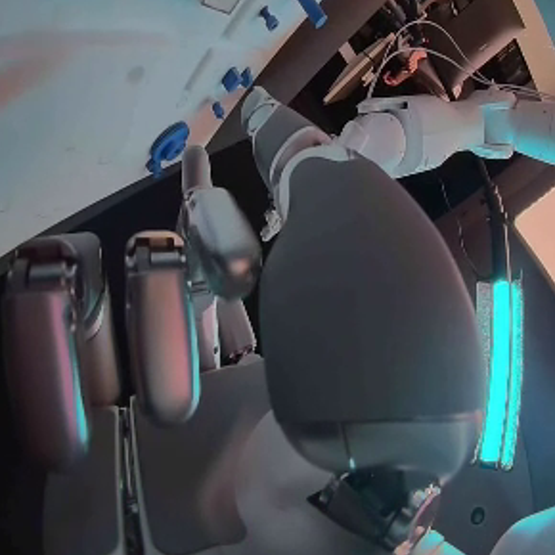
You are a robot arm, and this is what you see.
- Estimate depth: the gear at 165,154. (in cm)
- about 29.8 cm
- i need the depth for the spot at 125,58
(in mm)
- about 134 mm
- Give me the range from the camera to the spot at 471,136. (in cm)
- about 38.0 cm
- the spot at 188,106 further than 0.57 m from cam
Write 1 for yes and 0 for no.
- 0
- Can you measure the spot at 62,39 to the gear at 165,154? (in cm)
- about 21.9 cm
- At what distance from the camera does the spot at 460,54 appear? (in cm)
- about 98.7 cm
